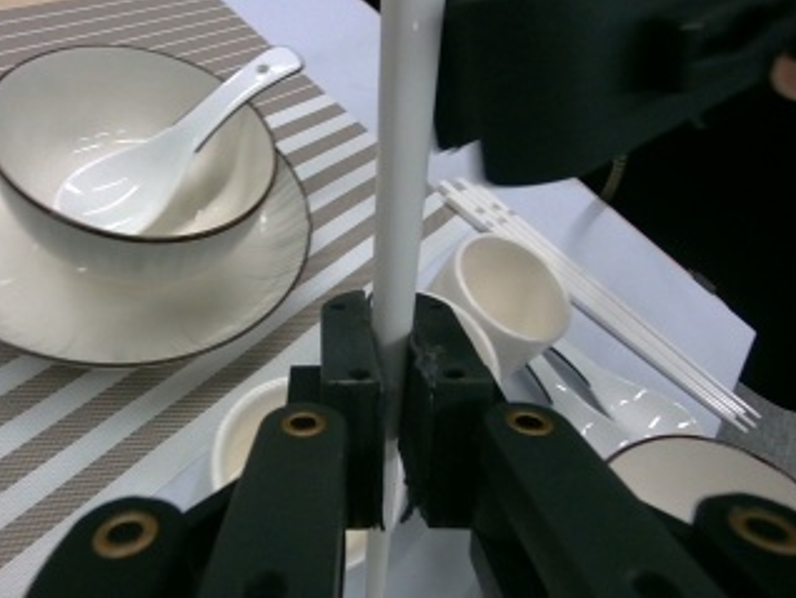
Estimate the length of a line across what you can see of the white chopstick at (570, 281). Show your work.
Actual size ≈ 25.2 cm
Endpoints: (451, 183), (747, 427)
Size in pixels = sqrt((747 - 451)^2 + (427 - 183)^2) = 384 px
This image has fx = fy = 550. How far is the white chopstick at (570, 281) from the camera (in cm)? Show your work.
Distance from the camera = focal length * actual size / size in pixels = 550 * 25.2 / 384 = 36.1 cm
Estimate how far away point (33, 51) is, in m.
0.333
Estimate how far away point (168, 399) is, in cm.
24.0
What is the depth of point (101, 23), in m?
0.370
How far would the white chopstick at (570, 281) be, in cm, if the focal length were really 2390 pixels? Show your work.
Distance from the camera = focal length * actual size / size in pixels = 2390 * 25.2 / 384 = 156.8 cm
